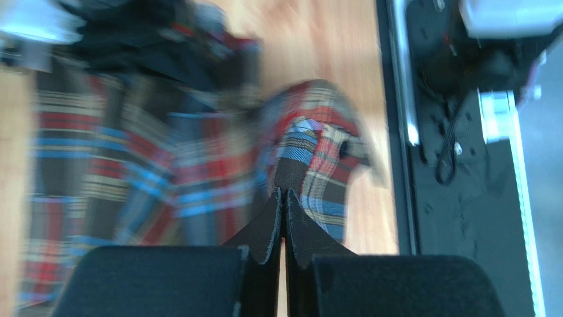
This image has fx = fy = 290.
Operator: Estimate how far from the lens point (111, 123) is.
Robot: ~12.1 inches
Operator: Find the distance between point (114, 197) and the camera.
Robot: ~12.3 inches
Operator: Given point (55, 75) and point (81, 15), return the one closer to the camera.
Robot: Point (81, 15)
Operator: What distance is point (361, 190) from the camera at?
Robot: ~12.9 inches
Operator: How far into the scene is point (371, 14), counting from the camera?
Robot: ~13.7 inches
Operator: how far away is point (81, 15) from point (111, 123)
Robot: ~4.8 inches
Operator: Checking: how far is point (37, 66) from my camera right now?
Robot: ~9.7 inches
